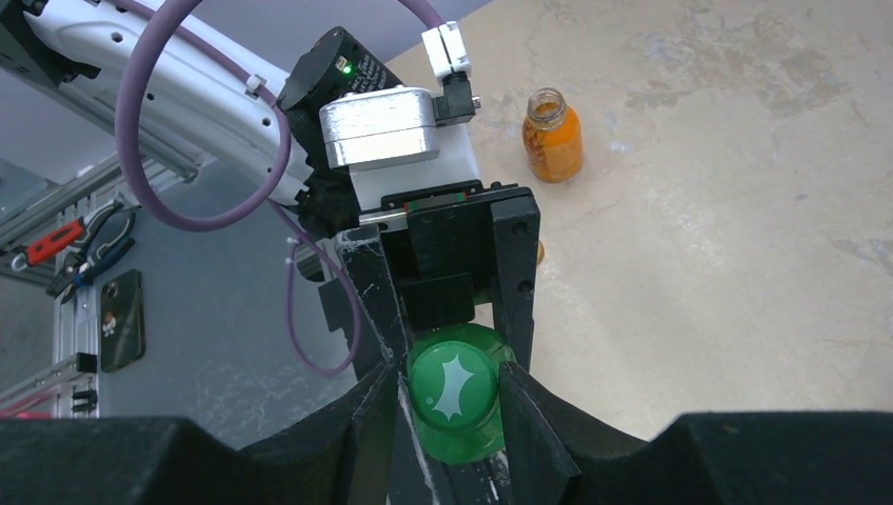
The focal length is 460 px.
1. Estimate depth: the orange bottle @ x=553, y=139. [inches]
18.8 inches
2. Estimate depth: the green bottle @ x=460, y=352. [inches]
5.8 inches
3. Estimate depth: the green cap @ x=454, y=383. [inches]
5.7 inches
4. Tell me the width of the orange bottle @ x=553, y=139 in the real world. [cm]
6.0 centimetres
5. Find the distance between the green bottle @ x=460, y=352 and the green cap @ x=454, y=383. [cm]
1.0 centimetres
